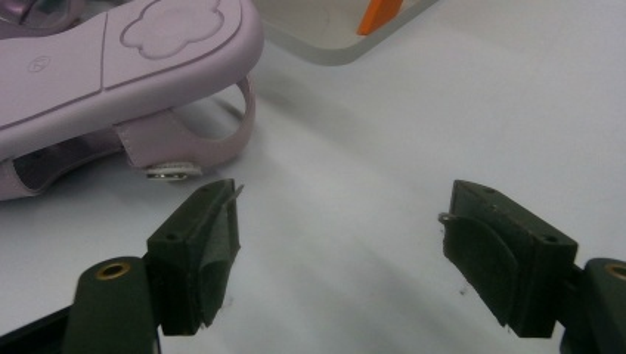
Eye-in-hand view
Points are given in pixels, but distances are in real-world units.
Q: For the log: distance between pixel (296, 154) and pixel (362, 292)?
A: 0.078m
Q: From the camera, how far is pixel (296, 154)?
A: 0.172m
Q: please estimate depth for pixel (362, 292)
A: 0.131m
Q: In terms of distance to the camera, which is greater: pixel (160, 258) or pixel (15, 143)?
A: pixel (15, 143)
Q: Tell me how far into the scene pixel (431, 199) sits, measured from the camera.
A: 0.157m
